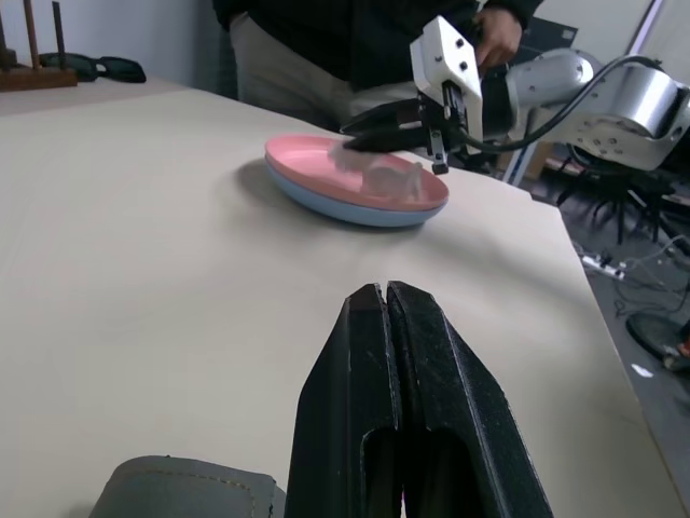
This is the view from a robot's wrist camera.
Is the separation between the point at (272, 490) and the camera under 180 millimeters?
Yes.

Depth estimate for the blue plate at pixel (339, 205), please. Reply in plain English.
Maybe 361 millimeters.

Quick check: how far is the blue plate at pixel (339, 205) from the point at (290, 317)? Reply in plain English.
About 135 millimeters apart.

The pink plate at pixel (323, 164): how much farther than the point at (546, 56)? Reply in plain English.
Close to 134 millimeters.

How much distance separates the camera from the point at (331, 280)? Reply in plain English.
Estimated at 300 millimeters.

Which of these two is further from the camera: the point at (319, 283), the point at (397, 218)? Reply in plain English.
The point at (397, 218).

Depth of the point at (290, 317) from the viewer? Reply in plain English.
I'd say 256 millimeters.

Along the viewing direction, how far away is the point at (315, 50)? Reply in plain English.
Somewhere near 776 millimeters.

